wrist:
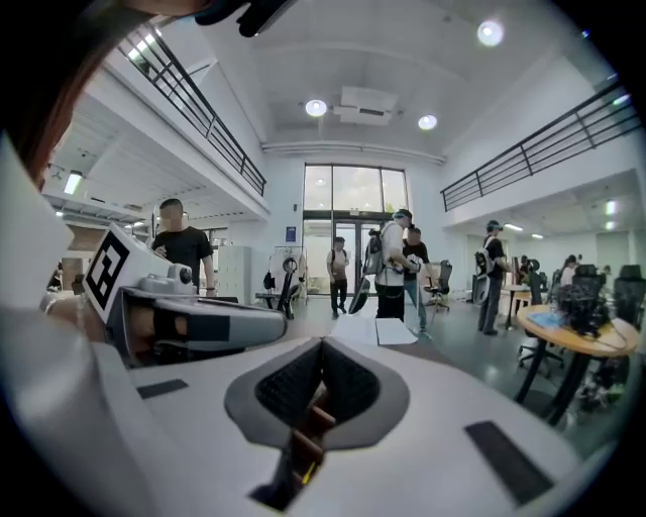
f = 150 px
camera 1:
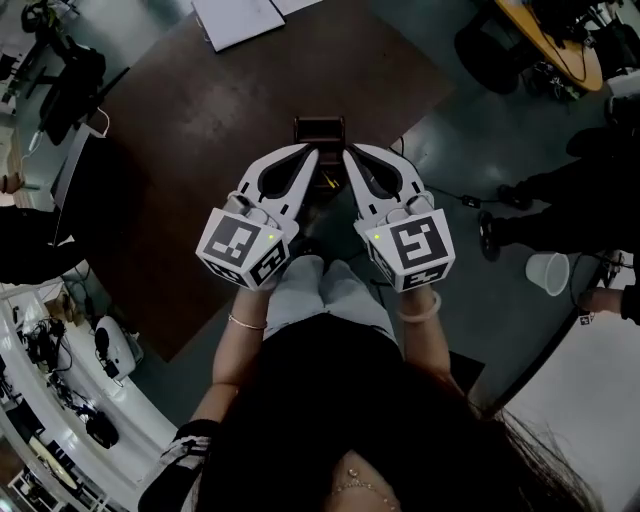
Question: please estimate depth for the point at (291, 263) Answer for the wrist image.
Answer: Roughly 1.64 metres.

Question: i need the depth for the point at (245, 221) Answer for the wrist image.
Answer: Roughly 4.06 metres.

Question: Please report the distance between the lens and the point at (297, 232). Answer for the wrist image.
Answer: Roughly 4.11 metres.

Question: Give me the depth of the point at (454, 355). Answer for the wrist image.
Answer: Roughly 1.35 metres.

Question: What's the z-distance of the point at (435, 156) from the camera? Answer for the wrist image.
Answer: Roughly 3.81 metres.

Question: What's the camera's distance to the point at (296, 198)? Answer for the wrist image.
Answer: Roughly 4.14 metres.

